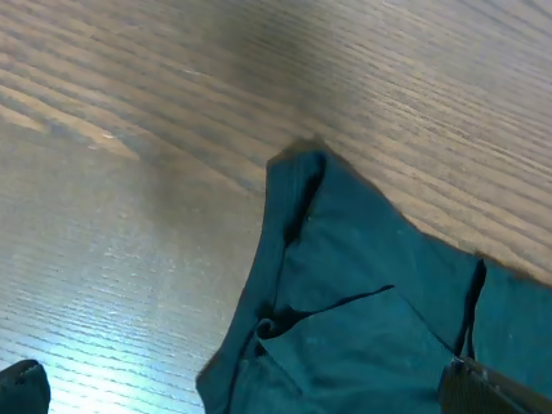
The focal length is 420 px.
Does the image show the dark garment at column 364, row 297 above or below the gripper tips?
above

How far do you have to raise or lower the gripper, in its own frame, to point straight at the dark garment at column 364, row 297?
3.9 in down

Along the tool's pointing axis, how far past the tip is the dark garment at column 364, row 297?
7.0 in

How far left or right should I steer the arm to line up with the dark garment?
3.3 in right

